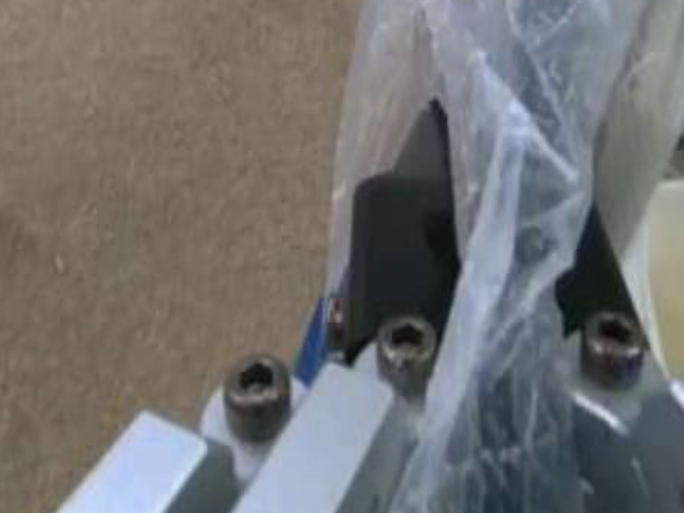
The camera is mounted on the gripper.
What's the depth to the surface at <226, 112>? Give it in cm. 47.9 centimetres.
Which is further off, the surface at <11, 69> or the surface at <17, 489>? The surface at <11, 69>.
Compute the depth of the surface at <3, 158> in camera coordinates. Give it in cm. 45.6 centimetres.
